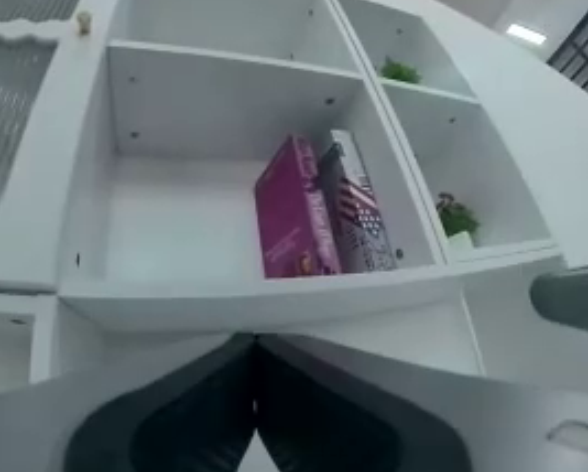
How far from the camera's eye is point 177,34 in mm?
629

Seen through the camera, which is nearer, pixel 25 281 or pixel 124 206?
pixel 25 281

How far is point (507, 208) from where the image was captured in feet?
1.870

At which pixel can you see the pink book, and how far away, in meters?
[291,215], 0.487 meters

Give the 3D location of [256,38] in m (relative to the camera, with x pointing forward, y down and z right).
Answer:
(0.684, -0.458, -0.079)

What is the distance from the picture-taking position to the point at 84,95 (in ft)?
0.931

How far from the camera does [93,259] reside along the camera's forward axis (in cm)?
36.8

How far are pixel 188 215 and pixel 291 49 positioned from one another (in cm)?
49.3

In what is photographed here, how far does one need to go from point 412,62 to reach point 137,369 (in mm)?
877

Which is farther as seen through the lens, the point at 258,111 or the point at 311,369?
the point at 258,111

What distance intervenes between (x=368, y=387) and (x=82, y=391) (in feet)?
0.228

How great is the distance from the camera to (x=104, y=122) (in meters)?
0.384

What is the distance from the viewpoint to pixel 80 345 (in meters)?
0.297

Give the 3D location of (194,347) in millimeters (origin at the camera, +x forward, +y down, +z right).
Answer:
(100, 35, -30)

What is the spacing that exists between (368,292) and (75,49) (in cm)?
44.5

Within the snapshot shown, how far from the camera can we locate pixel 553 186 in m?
0.985

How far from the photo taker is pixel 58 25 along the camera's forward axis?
0.989 ft

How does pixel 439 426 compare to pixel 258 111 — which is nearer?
pixel 439 426
